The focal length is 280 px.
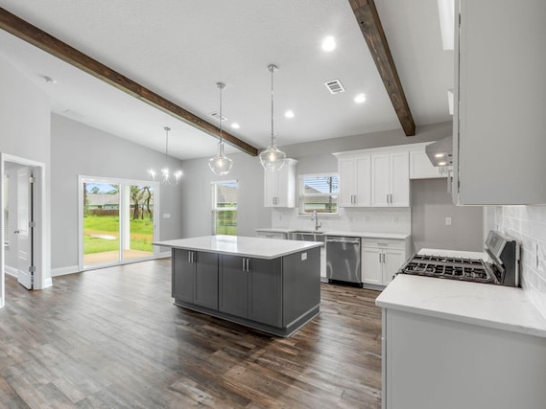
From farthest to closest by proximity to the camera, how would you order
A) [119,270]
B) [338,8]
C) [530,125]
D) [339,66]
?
[119,270] → [339,66] → [338,8] → [530,125]

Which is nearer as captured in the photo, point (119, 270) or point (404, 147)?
point (404, 147)

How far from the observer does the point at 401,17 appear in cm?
263

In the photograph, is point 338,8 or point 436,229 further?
point 436,229

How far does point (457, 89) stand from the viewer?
1.20 metres

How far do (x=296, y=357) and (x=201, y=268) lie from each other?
5.40 feet

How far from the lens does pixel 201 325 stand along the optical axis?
334 centimetres

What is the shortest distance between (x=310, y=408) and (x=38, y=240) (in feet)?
17.1

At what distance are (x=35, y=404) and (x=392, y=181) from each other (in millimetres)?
4883

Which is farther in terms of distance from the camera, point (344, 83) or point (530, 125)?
point (344, 83)

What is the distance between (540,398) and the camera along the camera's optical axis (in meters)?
1.10

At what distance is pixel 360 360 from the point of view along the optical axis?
2512 mm

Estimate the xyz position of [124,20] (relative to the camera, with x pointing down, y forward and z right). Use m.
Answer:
(-1.98, 3.08, -1.59)

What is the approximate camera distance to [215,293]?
3491 mm

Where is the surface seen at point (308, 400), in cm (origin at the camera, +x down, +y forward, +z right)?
(141, 201, 26)

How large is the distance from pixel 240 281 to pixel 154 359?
3.63 feet

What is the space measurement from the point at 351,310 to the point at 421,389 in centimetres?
247

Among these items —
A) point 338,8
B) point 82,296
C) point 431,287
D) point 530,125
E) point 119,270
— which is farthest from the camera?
point 119,270

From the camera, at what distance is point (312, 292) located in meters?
3.49

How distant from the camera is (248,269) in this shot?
10.4 ft

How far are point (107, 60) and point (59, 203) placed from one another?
3589 millimetres

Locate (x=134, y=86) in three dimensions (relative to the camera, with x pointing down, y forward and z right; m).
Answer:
(-1.77, 4.30, -2.07)

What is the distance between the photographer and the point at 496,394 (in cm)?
118
